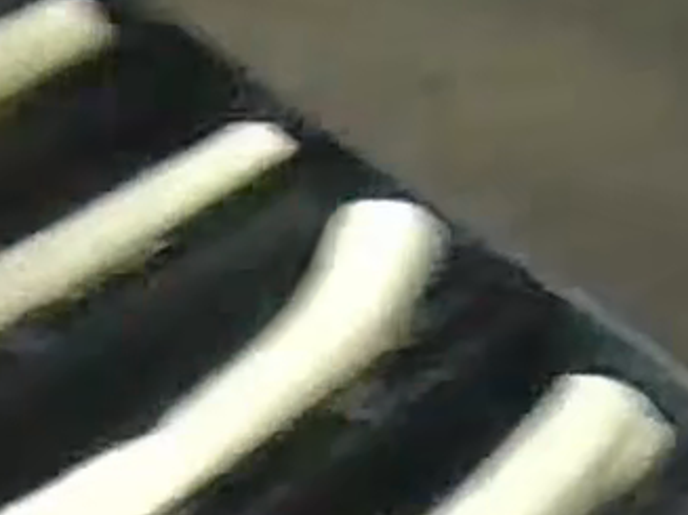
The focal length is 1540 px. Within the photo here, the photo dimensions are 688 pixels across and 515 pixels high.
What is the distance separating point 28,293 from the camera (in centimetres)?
64.4

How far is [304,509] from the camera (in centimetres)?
58.1

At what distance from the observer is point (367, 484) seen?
1.922ft

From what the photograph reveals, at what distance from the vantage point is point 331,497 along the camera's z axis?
58.4 cm

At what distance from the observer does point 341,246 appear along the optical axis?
67.0cm

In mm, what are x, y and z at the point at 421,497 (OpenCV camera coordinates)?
(30, 92, 588)

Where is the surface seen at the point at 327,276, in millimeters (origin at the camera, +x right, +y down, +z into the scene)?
(-8, 8, 667)

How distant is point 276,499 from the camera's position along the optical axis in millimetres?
584

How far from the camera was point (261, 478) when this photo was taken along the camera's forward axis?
1.947 feet

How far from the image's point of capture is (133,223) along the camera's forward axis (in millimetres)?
674

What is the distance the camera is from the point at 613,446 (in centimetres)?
60.5

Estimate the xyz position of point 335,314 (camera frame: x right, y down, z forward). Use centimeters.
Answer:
(-0.4, 2.4, 65.9)

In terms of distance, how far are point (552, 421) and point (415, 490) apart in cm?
6.5
